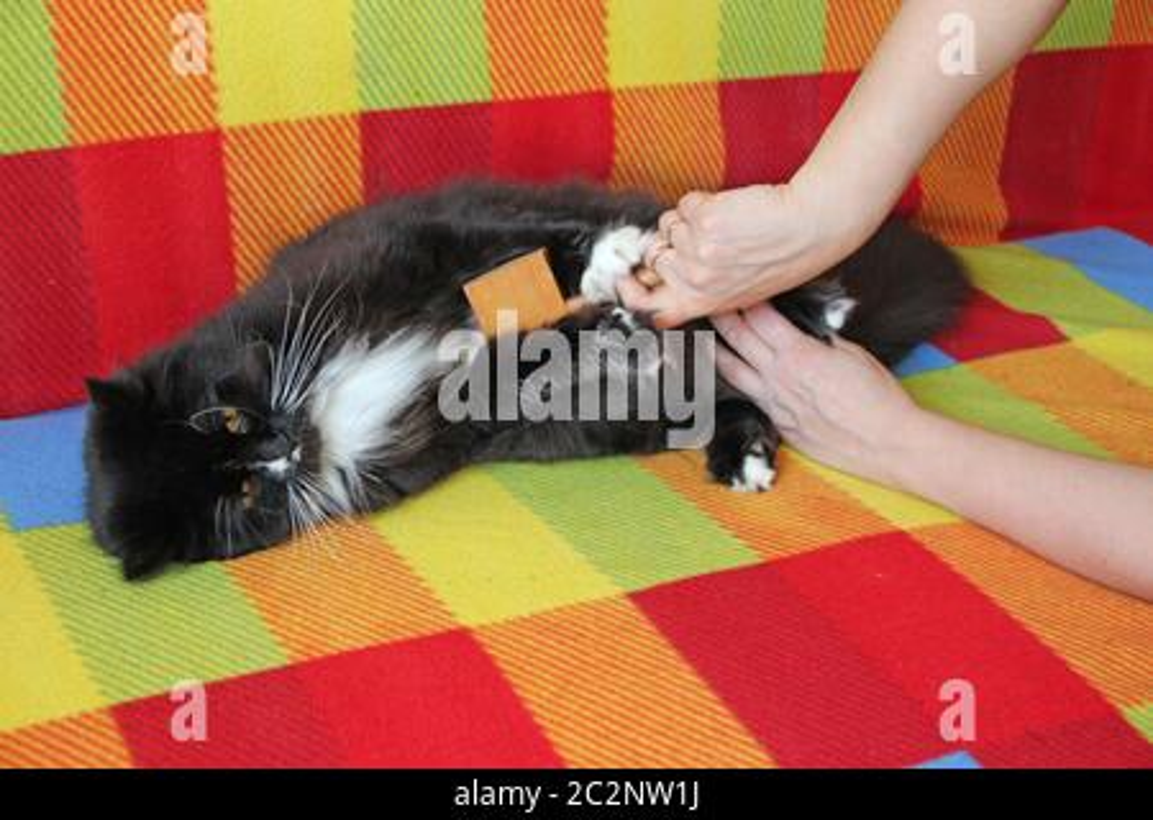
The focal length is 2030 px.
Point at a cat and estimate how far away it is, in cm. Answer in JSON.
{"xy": [377, 365], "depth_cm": 115.4}
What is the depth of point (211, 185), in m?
1.233
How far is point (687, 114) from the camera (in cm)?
134.7
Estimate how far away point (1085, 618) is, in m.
1.029
